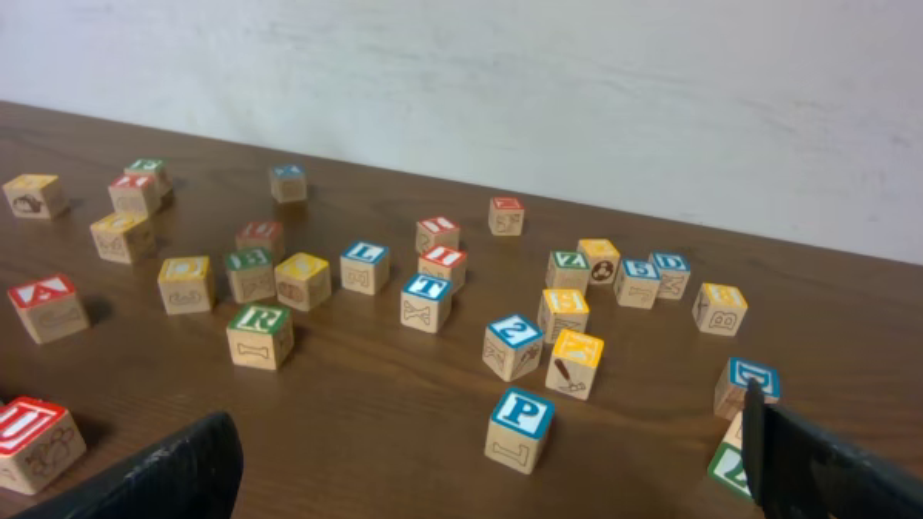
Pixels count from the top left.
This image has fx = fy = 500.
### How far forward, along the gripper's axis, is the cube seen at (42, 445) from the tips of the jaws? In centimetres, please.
10.9

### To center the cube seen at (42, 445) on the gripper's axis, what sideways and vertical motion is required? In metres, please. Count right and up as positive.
(-0.214, -0.102)

